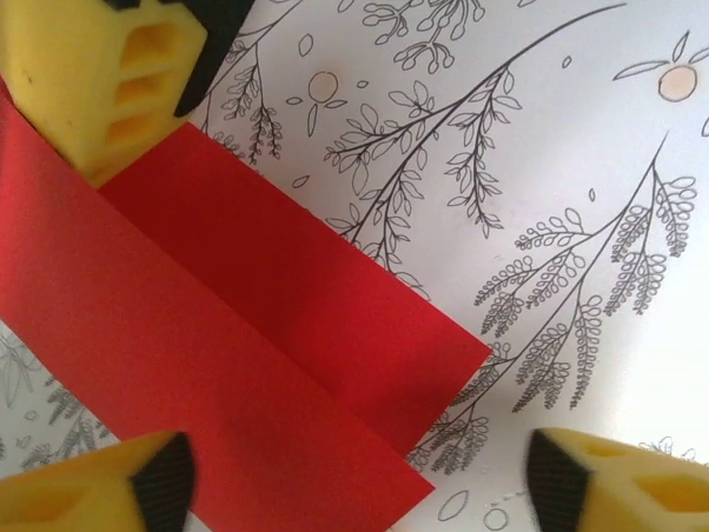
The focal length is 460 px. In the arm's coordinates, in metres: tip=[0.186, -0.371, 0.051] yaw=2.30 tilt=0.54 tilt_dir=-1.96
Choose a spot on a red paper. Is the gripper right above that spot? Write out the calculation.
Red paper: pixel (395, 359)
Where the gripper would land: (389, 410)
Gap right in the picture ~ 0.001 m
Gap up in the picture ~ 0.014 m
Picture right, in the arm's axes = (cos(yaw), sin(yaw)) = (cos(2.30), sin(2.30)) = (-0.666, 0.746)
Picture up, in the arm's axes = (-sin(yaw), cos(yaw)) = (-0.746, -0.666)
Move = gap right * picture right + gap up * picture up = 0.001 * (-0.666, 0.746) + 0.014 * (-0.746, -0.666) = (-0.011, -0.009) m
Target = tip + move = (0.186, -0.371) + (-0.011, -0.009) = (0.175, -0.380) m
Length of the move = sqrt((-0.011)**2 + (-0.009)**2) = 0.014 m
Lined up (within 0.02 m)? 0.014 < 0.02, so yes
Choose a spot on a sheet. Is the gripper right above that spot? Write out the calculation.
Sheet: pixel (525, 152)
Where the gripper would land: (389, 410)
Gap right in the picture ~ 0.037 m
Gap up in the picture ~ 0.068 m
Picture right, in the arm's axes = (cos(yaw), sin(yaw)) = (cos(2.30), sin(2.30)) = (-0.666, 0.746)
Picture up, in the arm's axes = (-sin(yaw), cos(yaw)) = (-0.746, -0.666)
Move = gap right * picture right + gap up * picture up = 0.037 * (-0.666, 0.746) + 0.068 * (-0.746, -0.666) = (-0.075, -0.018) m
Target = tip + move = (0.186, -0.371) + (-0.075, -0.018) = (0.111, -0.389) m
Length of the move = sqrt((-0.075)**2 + (-0.018)**2) = 0.077 m
Lined up (within 0.02 m)? 0.077 >= 0.02, so no
